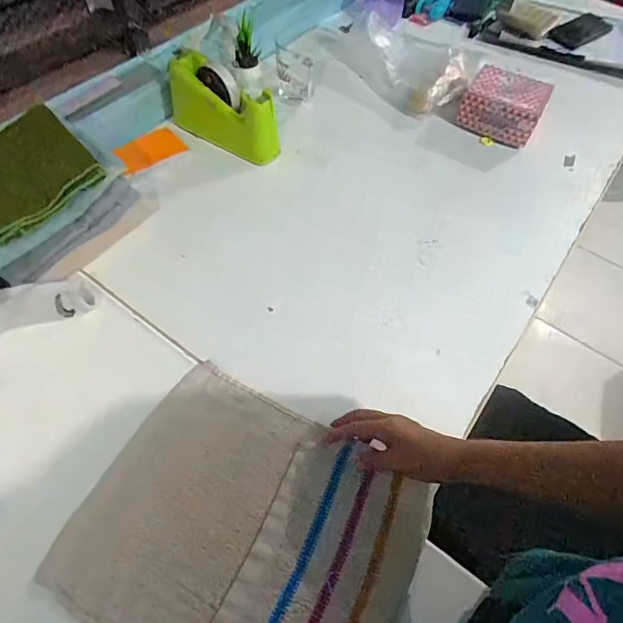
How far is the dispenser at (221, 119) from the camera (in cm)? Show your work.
Endpoints: (168, 78), (279, 139)
Physical span ≈ 20.4 cm
Span in pixels = sqrt((279 - 168)^2 + (139 - 78)^2) = 127 px
Focal length ≈ 460 px
Distance from the camera = focal length * physical span / span in pixels = 460 * 20.4 / 127 = 73.9 cm
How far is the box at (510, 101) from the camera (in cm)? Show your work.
Endpoints: (465, 89), (539, 119)
Physical span ≈ 14.4 cm
Span in pixels = sqrt((539 - 465)^2 + (119 - 89)^2) = 80 px
Distance from the camera = focal length * physical span / span in pixels = 460 * 14.4 / 80 = 82.8 cm
